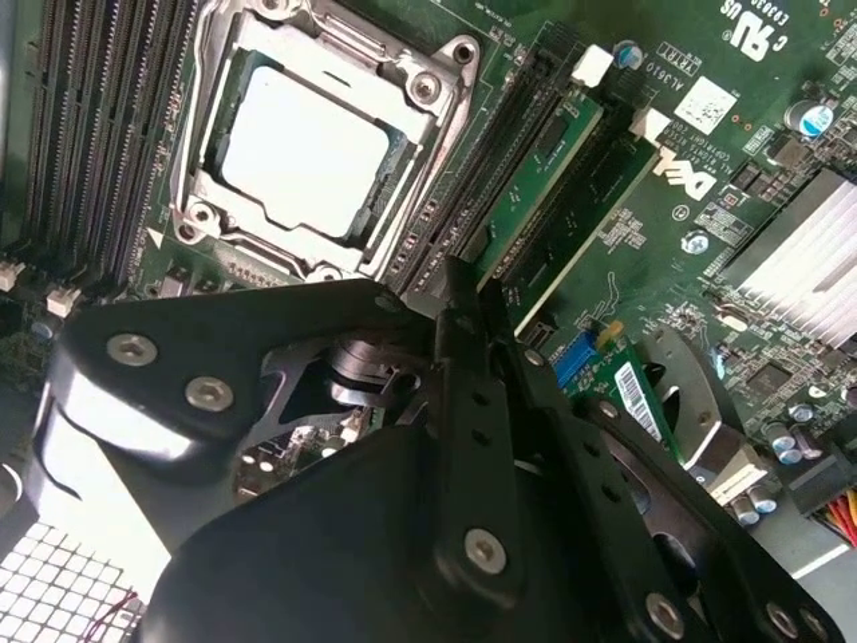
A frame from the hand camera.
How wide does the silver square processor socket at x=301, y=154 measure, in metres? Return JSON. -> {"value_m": 0.044}
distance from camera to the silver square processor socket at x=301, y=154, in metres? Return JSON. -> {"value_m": 0.159}
